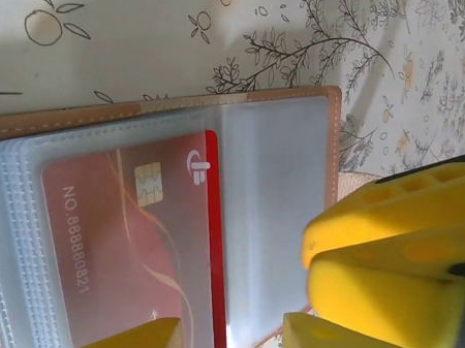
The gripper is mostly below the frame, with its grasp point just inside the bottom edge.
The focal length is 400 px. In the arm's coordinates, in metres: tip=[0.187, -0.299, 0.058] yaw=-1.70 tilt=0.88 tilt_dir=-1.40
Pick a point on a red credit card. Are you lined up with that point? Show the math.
Red credit card: at (134, 249)
Going straight down, the gripper lands at: (151, 295)
Error right in the picture ≈ -0.004 m
Error up in the picture ≈ 0.015 m
Picture right, in the arm's axes = (cos(yaw), sin(yaw)) = (cos(-1.70), sin(-1.70)) = (-0.129, -0.992)
Picture up, in the arm's axes = (-sin(yaw), cos(yaw)) = (0.992, -0.129)
Move = error right × picture right + error up × picture up = -0.004 × (-0.129, -0.992) + 0.015 × (0.992, -0.129) = (0.015, 0.002) m
New position = tip + move = (0.187, -0.299) + (0.015, 0.002) = (0.202, -0.297) m
Length of the move = √(0.015² + 0.002²) = 0.015 m
Lined up (within 0.02 m)? 0.015 < 0.02, so yes
